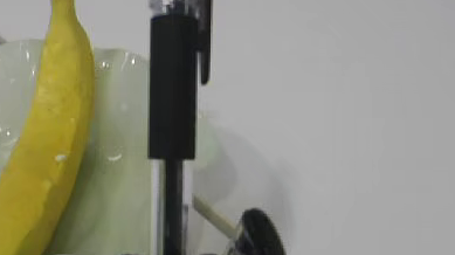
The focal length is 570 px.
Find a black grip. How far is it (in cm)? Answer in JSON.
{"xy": [173, 68], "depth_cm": 10.1}
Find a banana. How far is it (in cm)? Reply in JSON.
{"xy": [12, 229], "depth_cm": 28.1}
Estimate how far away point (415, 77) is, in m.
0.45
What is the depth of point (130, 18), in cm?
57.0
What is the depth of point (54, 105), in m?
0.36
